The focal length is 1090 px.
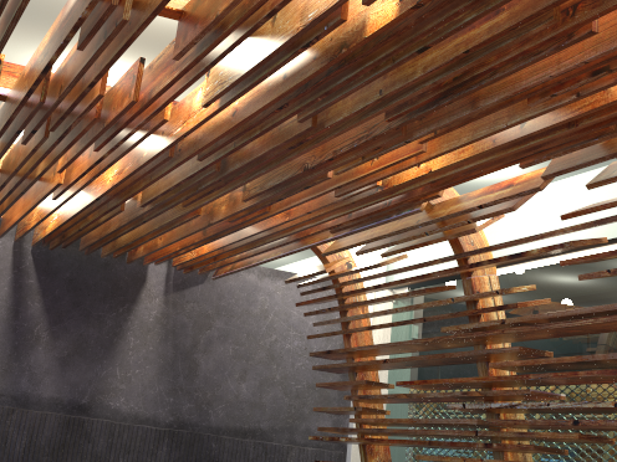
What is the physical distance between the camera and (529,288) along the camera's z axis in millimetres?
5862

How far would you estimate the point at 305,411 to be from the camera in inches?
371

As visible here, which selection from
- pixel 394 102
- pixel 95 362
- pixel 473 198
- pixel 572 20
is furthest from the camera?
pixel 95 362

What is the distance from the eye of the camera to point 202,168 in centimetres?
570

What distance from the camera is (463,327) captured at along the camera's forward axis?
6182 mm

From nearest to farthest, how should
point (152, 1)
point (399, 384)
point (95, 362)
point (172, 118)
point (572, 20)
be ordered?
1. point (572, 20)
2. point (152, 1)
3. point (172, 118)
4. point (399, 384)
5. point (95, 362)

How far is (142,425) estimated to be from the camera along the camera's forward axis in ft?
29.0

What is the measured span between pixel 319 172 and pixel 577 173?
2546 mm

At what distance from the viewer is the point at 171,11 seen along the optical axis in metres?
4.11

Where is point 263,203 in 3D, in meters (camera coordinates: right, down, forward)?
(-0.26, -0.16, 6.41)

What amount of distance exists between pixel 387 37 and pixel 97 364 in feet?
18.6

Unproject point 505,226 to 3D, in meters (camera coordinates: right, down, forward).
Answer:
(1.43, -0.04, 8.15)

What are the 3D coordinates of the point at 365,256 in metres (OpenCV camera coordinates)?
(0.49, 0.20, 9.79)

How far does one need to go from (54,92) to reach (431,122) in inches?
67.8

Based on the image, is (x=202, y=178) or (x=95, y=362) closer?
(x=202, y=178)

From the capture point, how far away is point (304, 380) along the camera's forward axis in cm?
945

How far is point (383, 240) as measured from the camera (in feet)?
22.5

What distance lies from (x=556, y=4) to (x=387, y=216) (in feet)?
10.4

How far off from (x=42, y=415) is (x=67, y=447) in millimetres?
300

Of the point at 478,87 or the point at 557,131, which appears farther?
the point at 557,131

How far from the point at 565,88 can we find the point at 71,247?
559cm

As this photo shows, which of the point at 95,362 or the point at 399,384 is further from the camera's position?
the point at 95,362

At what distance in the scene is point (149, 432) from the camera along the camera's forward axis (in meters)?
8.85
